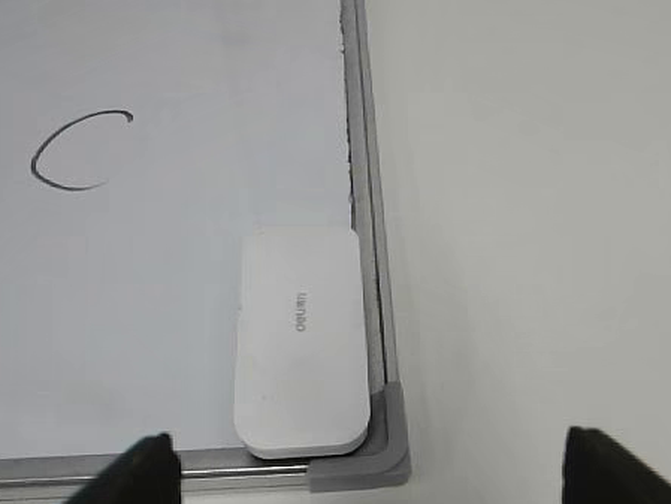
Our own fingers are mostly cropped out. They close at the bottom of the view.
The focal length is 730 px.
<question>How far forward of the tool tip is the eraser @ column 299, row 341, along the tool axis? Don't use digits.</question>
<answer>Two hundred forty-three millimetres.</answer>
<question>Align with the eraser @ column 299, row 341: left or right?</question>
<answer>Left.</answer>
